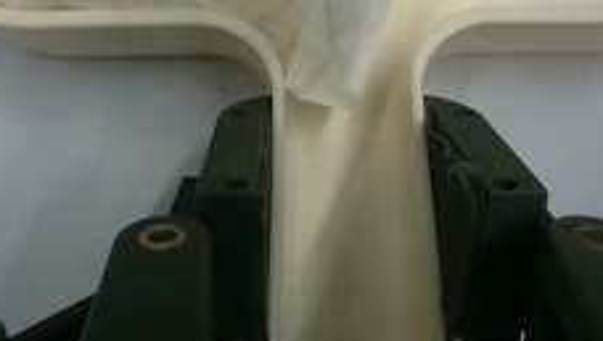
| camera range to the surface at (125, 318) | 5.8 cm |
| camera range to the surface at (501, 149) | 8.4 cm |
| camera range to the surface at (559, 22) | 10.2 cm |
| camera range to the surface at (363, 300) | 9.9 cm |
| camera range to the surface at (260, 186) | 7.9 cm |
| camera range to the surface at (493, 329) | 8.3 cm |
